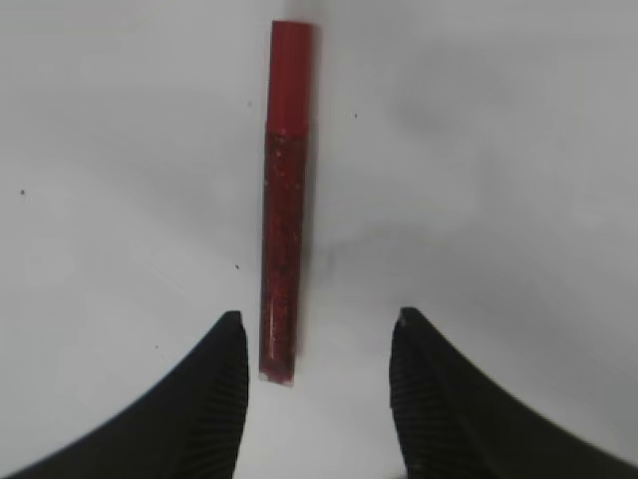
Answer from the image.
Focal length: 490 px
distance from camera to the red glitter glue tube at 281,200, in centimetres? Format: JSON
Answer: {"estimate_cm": 16.2}
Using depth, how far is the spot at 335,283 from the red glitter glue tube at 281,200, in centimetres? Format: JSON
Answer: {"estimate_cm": 4.4}
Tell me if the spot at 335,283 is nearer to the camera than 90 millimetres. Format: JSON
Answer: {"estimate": false}
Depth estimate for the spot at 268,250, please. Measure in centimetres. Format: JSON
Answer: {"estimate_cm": 16.9}
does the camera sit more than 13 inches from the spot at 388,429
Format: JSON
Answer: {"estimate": false}
